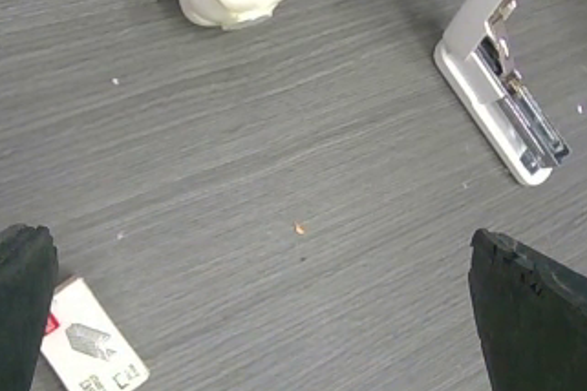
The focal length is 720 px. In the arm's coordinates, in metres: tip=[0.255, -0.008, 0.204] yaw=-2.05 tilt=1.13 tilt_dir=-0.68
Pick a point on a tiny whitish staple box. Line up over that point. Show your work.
Tiny whitish staple box: pixel (88, 353)
Where the gripper would land: (91, 281)
Gap right in the picture ~ -0.002 m
Gap up in the picture ~ -0.030 m
Picture right, in the arm's axes = (cos(yaw), sin(yaw)) = (cos(-2.05), sin(-2.05)) = (-0.461, -0.887)
Picture up, in the arm's axes = (-sin(yaw), cos(yaw)) = (0.887, -0.461)
Move = gap right * picture right + gap up * picture up = -0.002 * (-0.461, -0.887) + (-0.030) * (0.887, -0.461) = (-0.026, 0.016) m
Goal = tip + move = (0.255, -0.008) + (-0.026, 0.016) = (0.229, 0.008) m
Distance to move = sqrt((-0.026)**2 + 0.016**2) = 0.031 m
Already lined up (within 0.02 m)? 0.031 >= 0.02, so no
